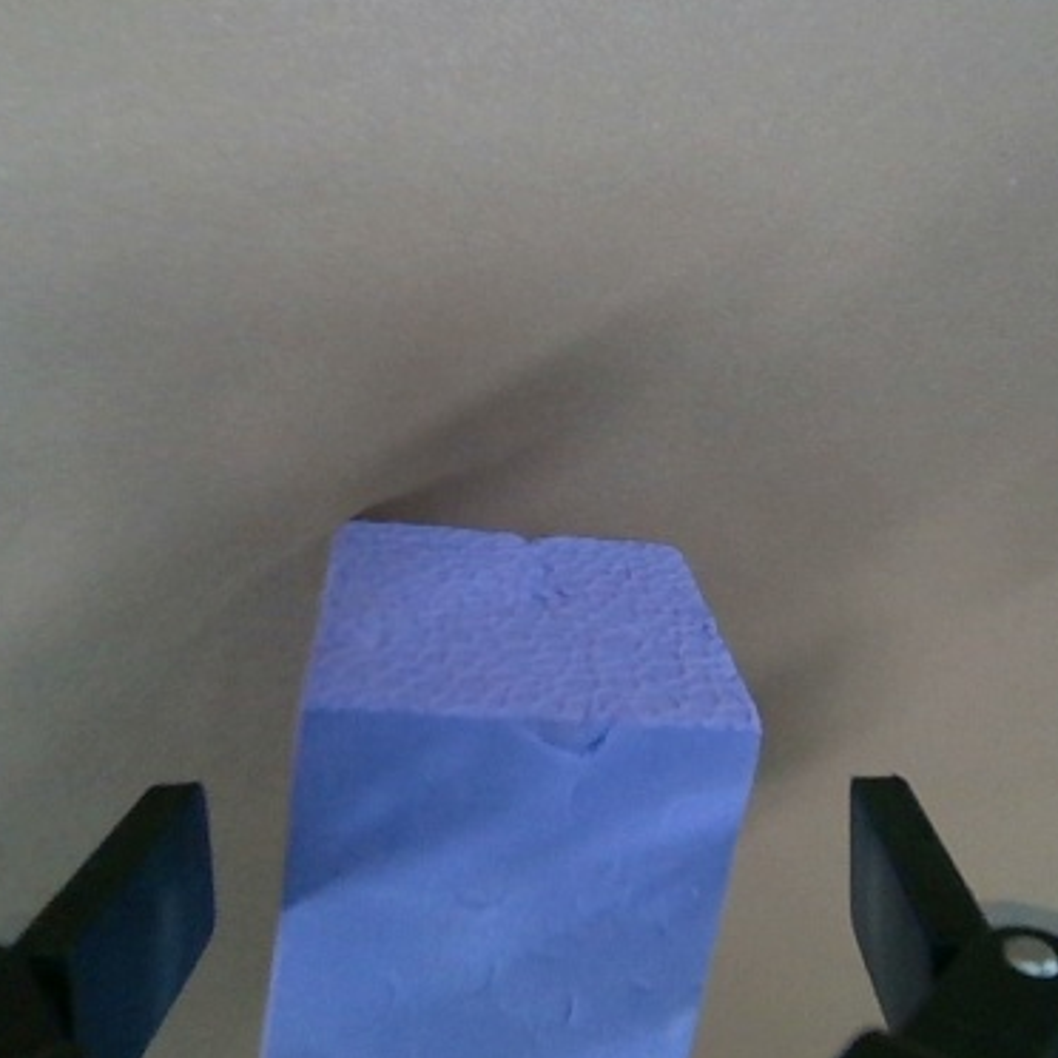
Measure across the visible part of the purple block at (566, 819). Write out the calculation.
Physical size ≈ 5.8 cm
Opposite edges: (297, 789), (735, 838)
Apparent size = √((735 - 297)² + (838 - 789)²) = 441 px
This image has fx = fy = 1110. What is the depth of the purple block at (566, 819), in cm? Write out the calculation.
Depth = focal length × physical size / apparent size = 1110 × 5.8 / 441 = 14.6 cm
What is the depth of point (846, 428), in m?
0.192
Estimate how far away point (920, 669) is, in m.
0.209
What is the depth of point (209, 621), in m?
0.186
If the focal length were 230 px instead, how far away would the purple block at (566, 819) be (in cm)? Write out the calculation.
Depth = focal length × physical size / apparent size = 230 × 5.8 / 441 = 3.0 cm
